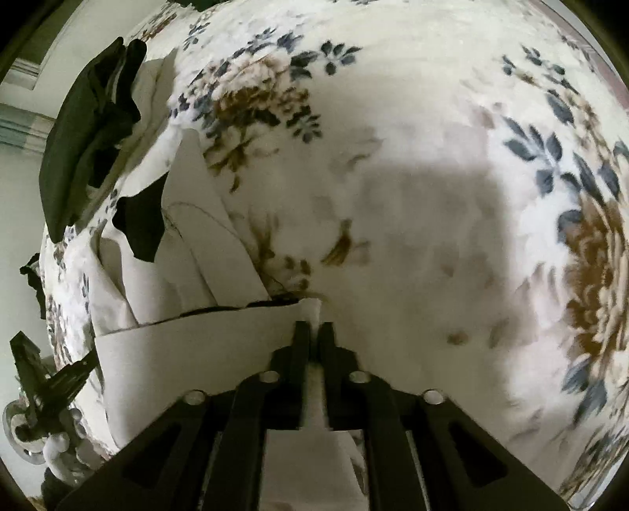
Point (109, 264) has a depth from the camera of 219 mm.
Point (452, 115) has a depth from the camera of 121 mm.
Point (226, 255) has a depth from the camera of 157 mm.
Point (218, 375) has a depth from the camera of 137 mm.
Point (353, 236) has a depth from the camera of 141 mm.
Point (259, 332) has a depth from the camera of 136 mm.
